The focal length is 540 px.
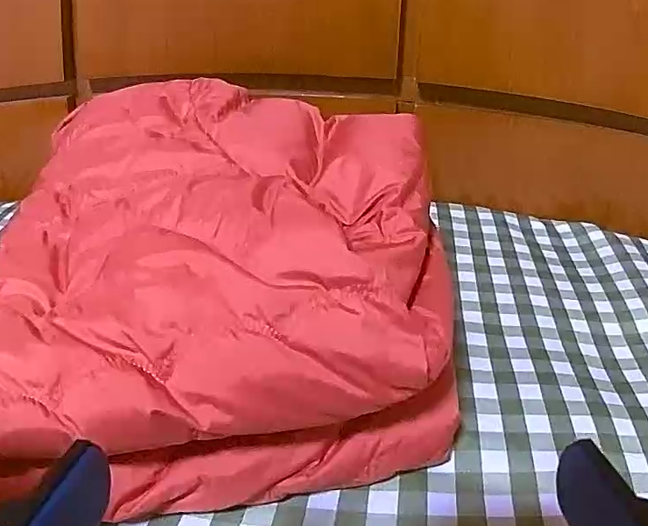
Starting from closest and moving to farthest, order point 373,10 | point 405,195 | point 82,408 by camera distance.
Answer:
point 82,408 → point 405,195 → point 373,10

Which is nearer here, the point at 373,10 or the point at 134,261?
the point at 134,261

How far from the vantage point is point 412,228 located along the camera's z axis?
260 mm

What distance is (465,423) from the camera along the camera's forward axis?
282 millimetres

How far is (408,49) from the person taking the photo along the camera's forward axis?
22.08 inches

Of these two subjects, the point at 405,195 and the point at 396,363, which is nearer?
the point at 396,363

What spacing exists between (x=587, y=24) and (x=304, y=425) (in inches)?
21.26

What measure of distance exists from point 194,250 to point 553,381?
231 millimetres

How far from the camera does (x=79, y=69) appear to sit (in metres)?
0.614

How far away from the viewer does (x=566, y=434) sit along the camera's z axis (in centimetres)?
27.1

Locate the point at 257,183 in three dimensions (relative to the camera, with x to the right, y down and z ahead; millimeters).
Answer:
(-34, -40, 272)

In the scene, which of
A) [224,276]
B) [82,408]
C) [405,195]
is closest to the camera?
[82,408]

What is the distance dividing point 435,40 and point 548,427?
433 mm

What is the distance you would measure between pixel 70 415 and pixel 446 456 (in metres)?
0.180

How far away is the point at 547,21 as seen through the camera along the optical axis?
20.49 inches

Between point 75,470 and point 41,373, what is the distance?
0.389ft

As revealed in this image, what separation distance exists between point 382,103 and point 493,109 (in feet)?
0.410

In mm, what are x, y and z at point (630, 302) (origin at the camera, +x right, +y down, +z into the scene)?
(262, 30, 412)

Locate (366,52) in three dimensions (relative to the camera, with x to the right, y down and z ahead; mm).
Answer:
(46, -236, 574)

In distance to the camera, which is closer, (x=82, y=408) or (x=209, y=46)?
(x=82, y=408)

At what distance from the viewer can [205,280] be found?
0.747ft

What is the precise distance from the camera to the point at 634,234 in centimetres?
60.5

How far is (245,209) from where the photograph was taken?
25.9 cm
